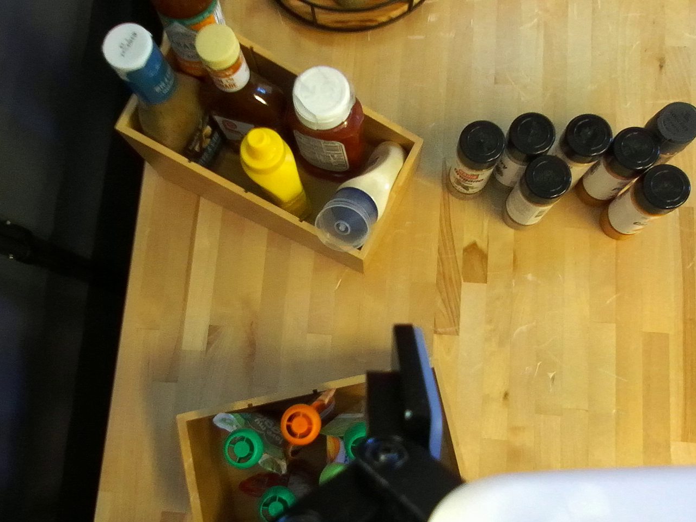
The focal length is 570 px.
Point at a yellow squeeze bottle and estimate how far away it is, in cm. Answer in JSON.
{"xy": [269, 164], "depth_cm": 52.2}
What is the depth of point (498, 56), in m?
0.683
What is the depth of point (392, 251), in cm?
65.1
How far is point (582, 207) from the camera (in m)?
0.648
